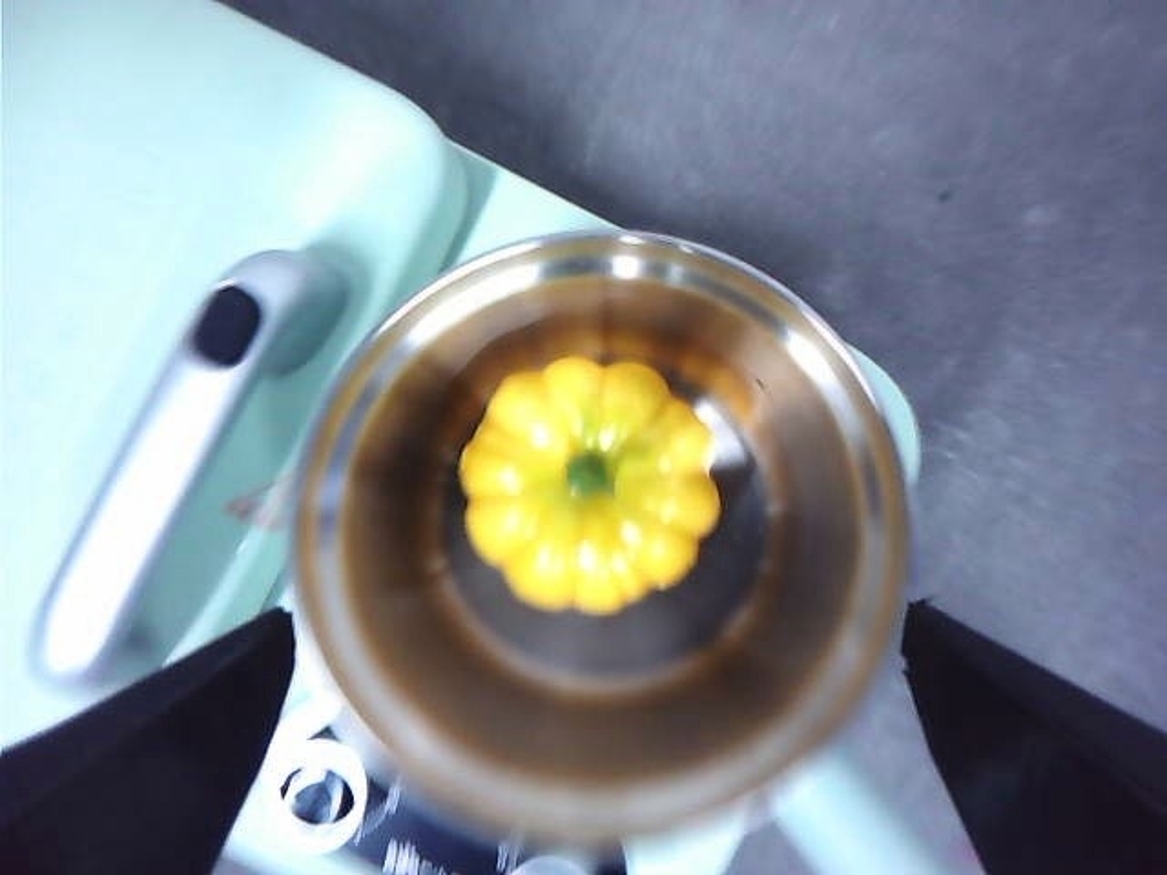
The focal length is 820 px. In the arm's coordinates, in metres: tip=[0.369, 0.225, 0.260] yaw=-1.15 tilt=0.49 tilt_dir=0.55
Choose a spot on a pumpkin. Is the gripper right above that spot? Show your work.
Pumpkin: at (588, 482)
Going straight down, the gripper lands at: (624, 583)
Offset right in the picture ≈ -0.012 m
Offset up in the picture ≈ 0.028 m
Picture right, in the arm's axes = (cos(yaw), sin(yaw)) = (cos(-1.15), sin(-1.15)) = (0.408, -0.913)
Picture up, in the arm's axes = (-sin(yaw), cos(yaw)) = (0.913, 0.408)
Move = offset right × picture right + offset up × picture up = -0.012 × (0.408, -0.913) + 0.028 × (0.913, 0.408) = (0.021, 0.022) m
Goal = tip + move = (0.369, 0.225) + (0.021, 0.022) = (0.390, 0.247) m
Distance to move = √(0.021² + 0.022²) = 0.030 m
Lined up (within 0.02 m)? 0.030 ≥ 0.02, so no
